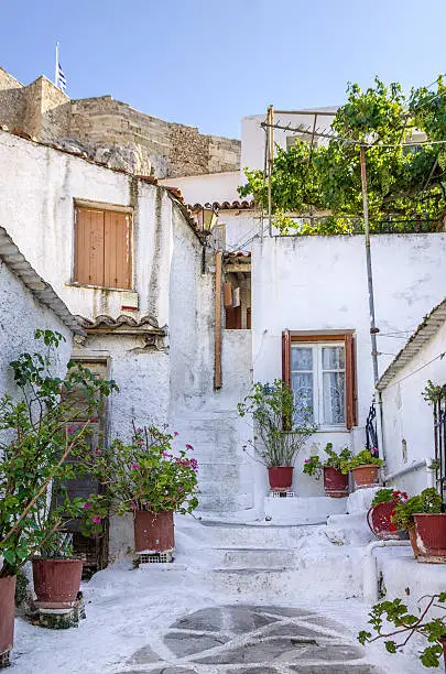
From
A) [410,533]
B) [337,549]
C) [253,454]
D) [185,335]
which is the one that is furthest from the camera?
[185,335]

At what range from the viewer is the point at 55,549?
6410 mm

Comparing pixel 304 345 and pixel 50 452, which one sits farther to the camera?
pixel 304 345

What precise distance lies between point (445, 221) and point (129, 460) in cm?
660

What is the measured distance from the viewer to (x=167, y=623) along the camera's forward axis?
6273 millimetres

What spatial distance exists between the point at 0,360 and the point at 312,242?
22.2 feet

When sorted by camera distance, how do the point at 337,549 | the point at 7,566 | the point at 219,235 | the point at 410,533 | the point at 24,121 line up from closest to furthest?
the point at 7,566
the point at 410,533
the point at 337,549
the point at 219,235
the point at 24,121

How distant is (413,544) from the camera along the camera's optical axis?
5875 millimetres

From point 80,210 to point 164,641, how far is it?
757cm

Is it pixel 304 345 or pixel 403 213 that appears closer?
pixel 304 345

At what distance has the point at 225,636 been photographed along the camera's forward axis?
230 inches

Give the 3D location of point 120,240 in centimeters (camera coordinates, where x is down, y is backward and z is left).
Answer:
(-151, -1162, 161)

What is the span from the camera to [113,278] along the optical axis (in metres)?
11.4

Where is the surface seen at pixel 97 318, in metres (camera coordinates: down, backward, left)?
(-0.26, -10.64, 1.80)

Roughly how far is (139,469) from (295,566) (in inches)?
79.7

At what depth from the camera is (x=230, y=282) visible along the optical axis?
14.8 meters

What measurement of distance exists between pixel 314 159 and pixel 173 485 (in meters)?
7.60

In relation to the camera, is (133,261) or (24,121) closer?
(133,261)

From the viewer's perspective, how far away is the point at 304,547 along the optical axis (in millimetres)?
8469

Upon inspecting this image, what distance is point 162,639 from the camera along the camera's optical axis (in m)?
5.76

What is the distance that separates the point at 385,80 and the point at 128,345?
7417 mm

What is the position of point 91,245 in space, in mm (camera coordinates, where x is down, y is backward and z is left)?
(-1427, -11492, 2034)

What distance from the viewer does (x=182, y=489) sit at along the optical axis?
8.36 meters
